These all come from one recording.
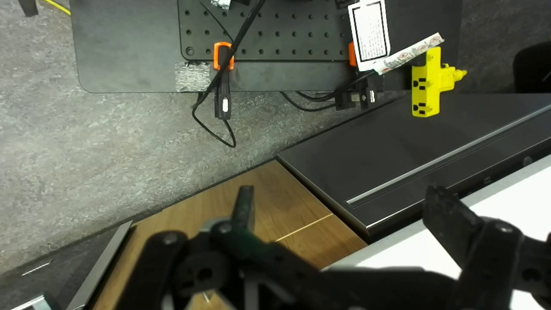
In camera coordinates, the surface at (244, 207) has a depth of 0.132 m.
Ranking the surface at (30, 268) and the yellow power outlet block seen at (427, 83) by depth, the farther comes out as the surface at (30, 268).
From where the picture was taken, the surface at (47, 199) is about 1.178 m away.
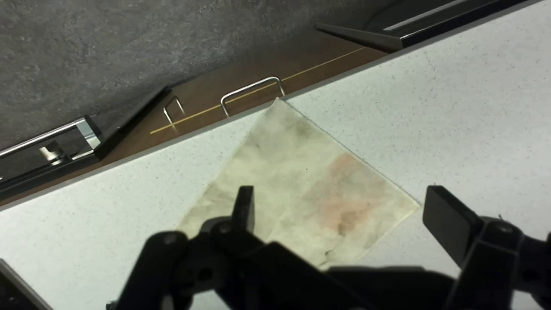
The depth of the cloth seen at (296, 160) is 0.458 m.
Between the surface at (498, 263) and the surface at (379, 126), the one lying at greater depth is the surface at (379, 126).
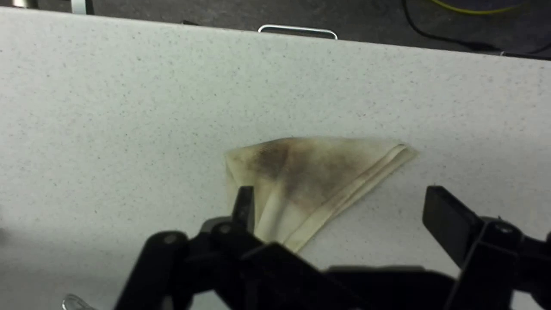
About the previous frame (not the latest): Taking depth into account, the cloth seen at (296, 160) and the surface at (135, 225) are 0.271 m apart.
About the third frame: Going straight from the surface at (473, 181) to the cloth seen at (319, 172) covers 0.171 m.
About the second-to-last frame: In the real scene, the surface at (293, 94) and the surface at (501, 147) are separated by 0.317 m, point to point.
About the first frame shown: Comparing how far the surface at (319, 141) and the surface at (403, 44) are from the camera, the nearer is the surface at (403, 44).
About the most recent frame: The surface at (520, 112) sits 0.323 m from the camera.
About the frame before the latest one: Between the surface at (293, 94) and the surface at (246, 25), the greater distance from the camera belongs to the surface at (246, 25).
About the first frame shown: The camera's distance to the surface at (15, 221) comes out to 1.172 m.
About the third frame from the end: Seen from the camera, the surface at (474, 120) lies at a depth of 0.754 m.
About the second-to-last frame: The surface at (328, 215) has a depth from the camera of 0.501 m.
